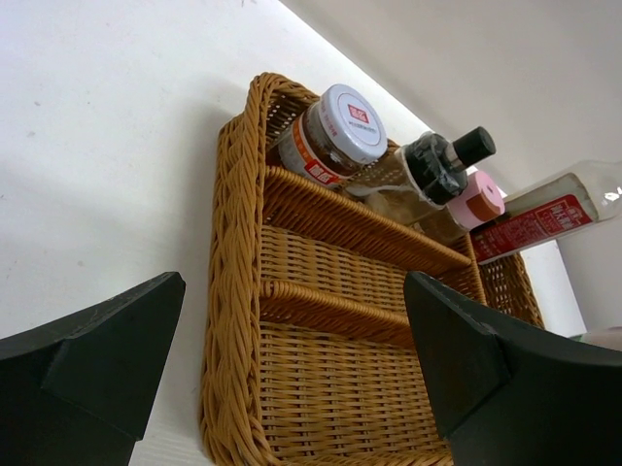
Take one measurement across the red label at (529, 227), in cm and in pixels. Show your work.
Real size ≈ 3.6 cm
Opposite edges: (523, 212), (536, 243)
Size in pixels = sqrt((536 - 523)^2 + (243 - 212)^2) = 34 px
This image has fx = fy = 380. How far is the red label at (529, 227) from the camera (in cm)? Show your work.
Distance from the camera = focal length * real size / size in pixels = 380 * 3.6 / 34 = 40.2 cm
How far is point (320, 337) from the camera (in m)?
0.292
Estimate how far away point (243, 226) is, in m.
0.220
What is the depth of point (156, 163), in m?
0.275
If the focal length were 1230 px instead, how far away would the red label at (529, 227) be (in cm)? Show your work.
Distance from the camera = focal length * real size / size in pixels = 1230 * 3.6 / 34 = 130.2 cm
